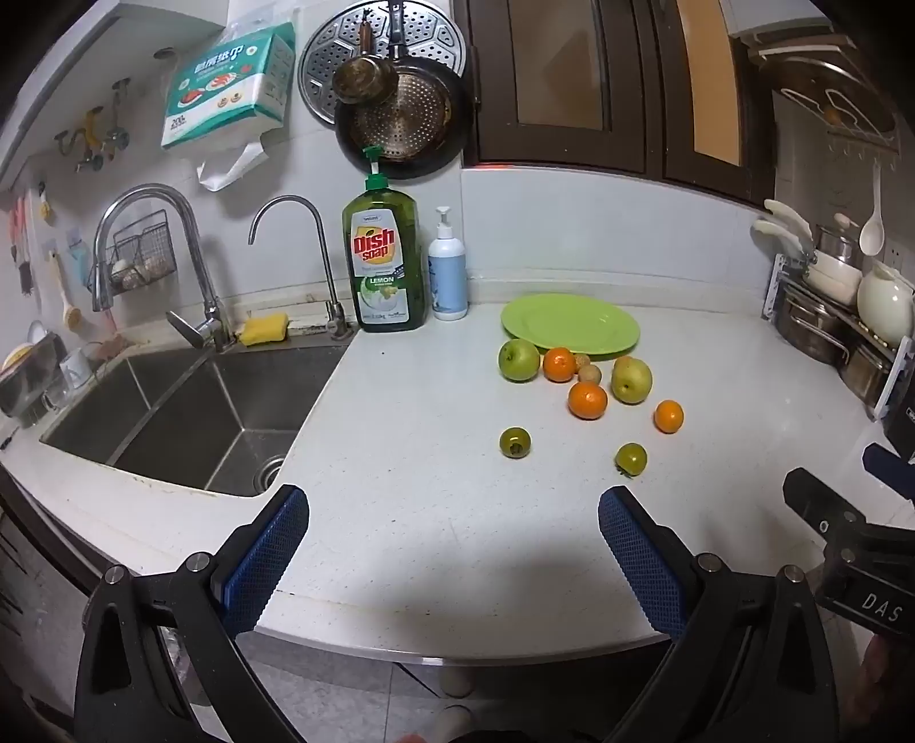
Tap the dish soap bottle near (379, 220) on its side nearest the green apple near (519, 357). Does it scoot right or left as the camera sees it? Format: JSON

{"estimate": "left"}

Rotate the picture so its left edge becomes the top. Is the dish soap bottle near (379, 220) now below or above the green apple? Format: JSON

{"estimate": "above"}

